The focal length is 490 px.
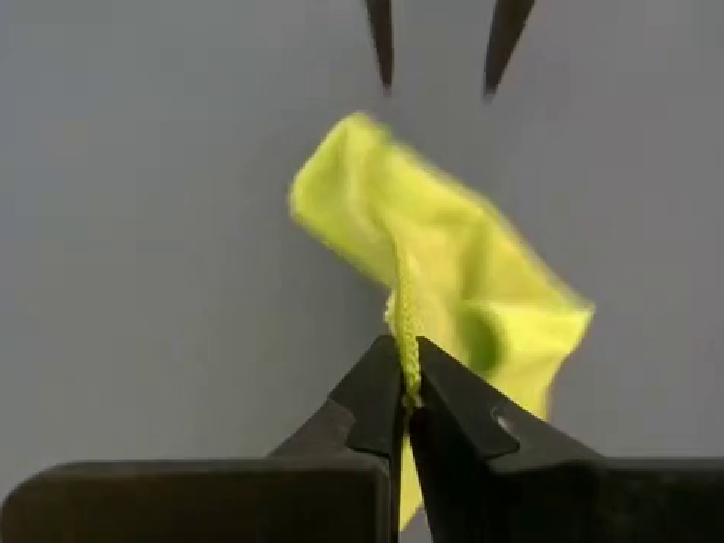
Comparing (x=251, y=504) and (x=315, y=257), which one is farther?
(x=315, y=257)

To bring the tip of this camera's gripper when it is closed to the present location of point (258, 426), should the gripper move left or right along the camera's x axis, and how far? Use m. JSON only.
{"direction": "left", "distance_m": 0.067}

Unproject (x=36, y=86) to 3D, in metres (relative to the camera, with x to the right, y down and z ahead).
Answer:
(-0.204, -0.116, 0.302)

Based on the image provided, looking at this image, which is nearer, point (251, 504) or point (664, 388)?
point (251, 504)

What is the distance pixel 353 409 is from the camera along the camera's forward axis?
70 mm

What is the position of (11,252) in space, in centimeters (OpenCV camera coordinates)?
(-19.9, -1.1, 27.3)

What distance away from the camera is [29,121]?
11.63 inches

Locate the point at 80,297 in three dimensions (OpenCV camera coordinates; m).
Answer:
(-0.159, 0.015, 0.273)

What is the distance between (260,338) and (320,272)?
0.178ft

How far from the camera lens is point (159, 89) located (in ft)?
1.038

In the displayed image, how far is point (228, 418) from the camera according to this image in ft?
0.887

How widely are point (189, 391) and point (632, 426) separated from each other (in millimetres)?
272

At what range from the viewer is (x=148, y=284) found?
28.2cm

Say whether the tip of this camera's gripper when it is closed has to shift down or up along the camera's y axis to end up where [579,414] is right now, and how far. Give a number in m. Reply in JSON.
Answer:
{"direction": "down", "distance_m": 0.069}

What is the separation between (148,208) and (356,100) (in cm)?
15.6

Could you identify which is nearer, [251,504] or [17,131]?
[251,504]

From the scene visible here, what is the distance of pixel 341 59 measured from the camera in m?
0.344

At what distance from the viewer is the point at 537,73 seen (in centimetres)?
36.8

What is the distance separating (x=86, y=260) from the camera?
0.915ft

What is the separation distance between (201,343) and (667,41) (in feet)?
1.341

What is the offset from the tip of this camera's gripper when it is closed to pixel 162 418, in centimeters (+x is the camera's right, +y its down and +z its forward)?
(-11.8, 6.0, 15.4)

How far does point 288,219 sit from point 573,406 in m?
0.214

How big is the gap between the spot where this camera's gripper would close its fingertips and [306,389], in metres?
0.183

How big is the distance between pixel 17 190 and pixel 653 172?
43.0 cm

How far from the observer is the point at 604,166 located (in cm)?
35.9
